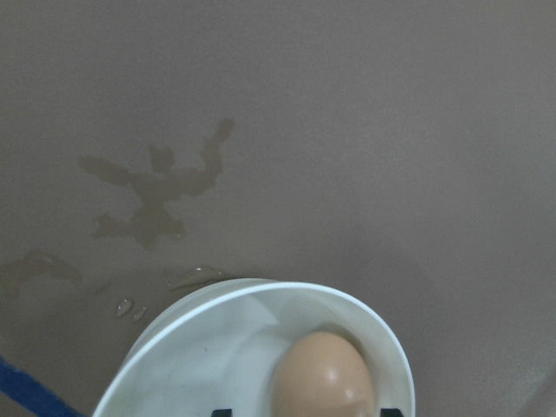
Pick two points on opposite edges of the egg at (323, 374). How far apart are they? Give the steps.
Real size ~ 3.9 cm
Edge pixels: (274, 374), (369, 374)
Apparent size = 369 - 274 = 95 px
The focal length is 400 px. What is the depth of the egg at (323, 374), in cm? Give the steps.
Depth = focal length * real size / apparent size = 400 * 3.9 / 95 = 16.4 cm
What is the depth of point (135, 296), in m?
0.161
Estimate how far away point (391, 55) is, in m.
0.190
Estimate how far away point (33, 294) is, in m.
0.147
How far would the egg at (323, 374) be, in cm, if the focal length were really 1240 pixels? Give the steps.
Depth = focal length * real size / apparent size = 1240 * 3.9 / 95 = 50.9 cm
